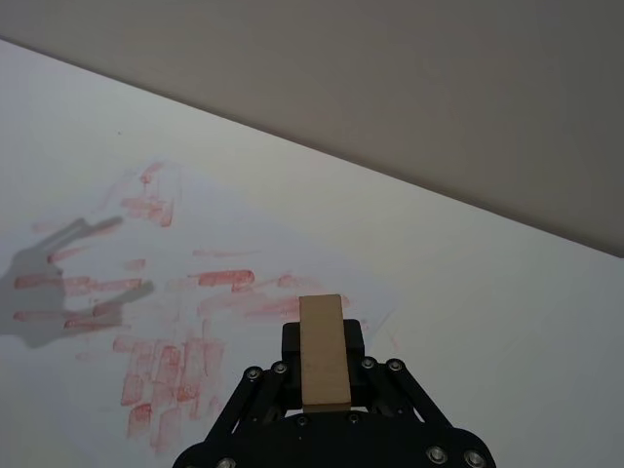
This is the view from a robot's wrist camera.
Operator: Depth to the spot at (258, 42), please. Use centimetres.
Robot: approximately 40.9cm
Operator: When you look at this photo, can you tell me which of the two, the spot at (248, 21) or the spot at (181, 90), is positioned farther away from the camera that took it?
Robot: the spot at (181, 90)
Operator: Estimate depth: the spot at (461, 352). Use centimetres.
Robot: approximately 25.9cm
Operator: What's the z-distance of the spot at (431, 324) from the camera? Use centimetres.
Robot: approximately 27.4cm
